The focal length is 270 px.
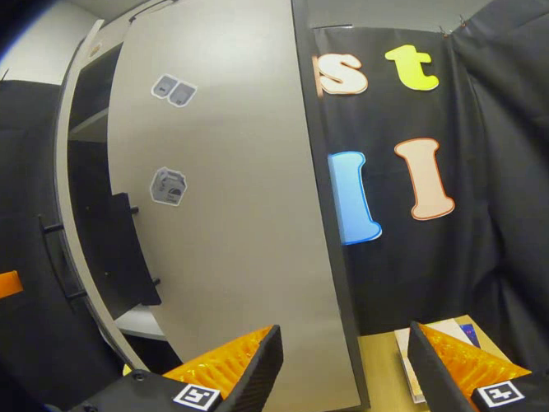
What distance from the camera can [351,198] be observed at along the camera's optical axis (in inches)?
29.74

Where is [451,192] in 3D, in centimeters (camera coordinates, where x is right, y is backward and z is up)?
(62.1, -77.5, 6.3)

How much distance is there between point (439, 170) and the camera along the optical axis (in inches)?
31.00

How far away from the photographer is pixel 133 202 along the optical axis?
299 millimetres

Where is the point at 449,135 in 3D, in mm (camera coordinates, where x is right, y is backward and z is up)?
(641, -795, 319)

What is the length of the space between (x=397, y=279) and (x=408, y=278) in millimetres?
41

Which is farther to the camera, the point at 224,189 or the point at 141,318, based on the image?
the point at 141,318

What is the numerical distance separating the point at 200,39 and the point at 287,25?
0.114 meters

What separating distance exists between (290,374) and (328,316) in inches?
5.51

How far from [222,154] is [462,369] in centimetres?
28.9

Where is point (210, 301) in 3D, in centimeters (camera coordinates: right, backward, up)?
(-8.7, -30.8, -13.3)

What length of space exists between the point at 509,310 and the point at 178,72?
1201mm

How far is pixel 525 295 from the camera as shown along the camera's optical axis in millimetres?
532

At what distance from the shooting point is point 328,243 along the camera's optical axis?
282 mm

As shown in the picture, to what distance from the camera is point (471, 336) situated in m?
0.450

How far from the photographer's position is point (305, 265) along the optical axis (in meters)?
0.287

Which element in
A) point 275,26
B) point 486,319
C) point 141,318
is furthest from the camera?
point 486,319

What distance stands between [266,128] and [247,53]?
0.383 feet

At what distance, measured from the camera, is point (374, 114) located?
0.832 meters

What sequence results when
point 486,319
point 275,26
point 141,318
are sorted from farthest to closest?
1. point 486,319
2. point 141,318
3. point 275,26

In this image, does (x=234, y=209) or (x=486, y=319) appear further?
(x=486, y=319)

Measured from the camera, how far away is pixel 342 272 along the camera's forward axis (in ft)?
0.939

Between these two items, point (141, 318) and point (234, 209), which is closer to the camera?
point (234, 209)
